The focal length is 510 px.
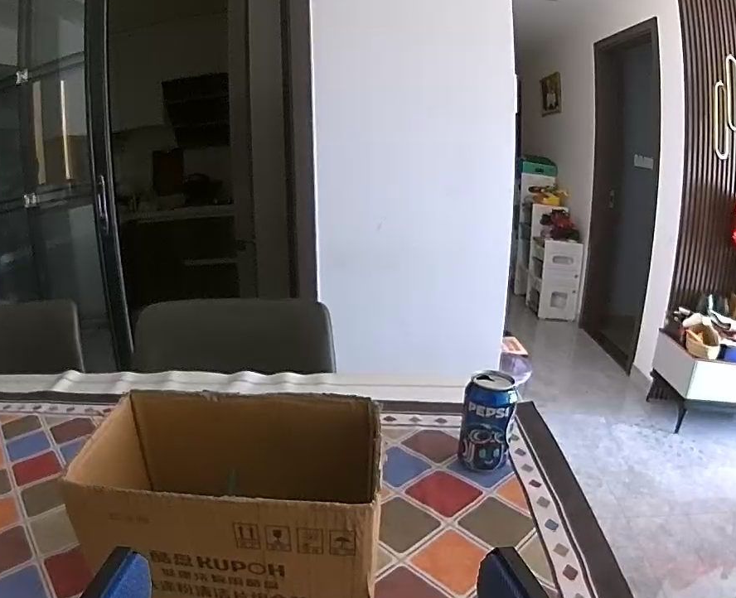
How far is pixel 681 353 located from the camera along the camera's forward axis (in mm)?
2114

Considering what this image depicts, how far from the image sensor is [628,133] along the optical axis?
3.035m

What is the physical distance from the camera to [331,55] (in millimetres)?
1409

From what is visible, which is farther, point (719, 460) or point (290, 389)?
point (719, 460)

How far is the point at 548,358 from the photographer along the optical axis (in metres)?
2.986

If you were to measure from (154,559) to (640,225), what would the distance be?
334.4cm

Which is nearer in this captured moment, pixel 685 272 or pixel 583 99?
pixel 685 272

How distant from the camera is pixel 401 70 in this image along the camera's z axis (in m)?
1.427

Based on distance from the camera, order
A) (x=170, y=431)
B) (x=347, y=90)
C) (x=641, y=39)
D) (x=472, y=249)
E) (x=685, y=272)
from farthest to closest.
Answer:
(x=641, y=39)
(x=685, y=272)
(x=472, y=249)
(x=347, y=90)
(x=170, y=431)

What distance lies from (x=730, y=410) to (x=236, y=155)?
8.192 ft

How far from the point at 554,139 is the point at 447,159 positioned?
3022 mm

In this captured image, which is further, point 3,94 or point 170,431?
point 3,94

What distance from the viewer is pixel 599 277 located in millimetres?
3464

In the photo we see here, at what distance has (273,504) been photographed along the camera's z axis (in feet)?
0.969

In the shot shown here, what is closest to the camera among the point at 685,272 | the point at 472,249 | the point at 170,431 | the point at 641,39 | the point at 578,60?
the point at 170,431

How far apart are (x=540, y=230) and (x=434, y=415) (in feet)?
11.173

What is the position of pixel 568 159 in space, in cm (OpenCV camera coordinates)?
(158.5, -116.7, 377.0)

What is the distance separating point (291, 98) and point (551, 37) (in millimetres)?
3347

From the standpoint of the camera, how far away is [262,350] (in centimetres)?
88.6

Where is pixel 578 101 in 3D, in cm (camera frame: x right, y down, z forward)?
(160.2, -157.4, 349.2)

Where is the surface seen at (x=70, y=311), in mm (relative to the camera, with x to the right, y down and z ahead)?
(-633, 2, 970)

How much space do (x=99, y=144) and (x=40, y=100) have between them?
0.359 m

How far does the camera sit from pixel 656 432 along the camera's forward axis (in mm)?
2112
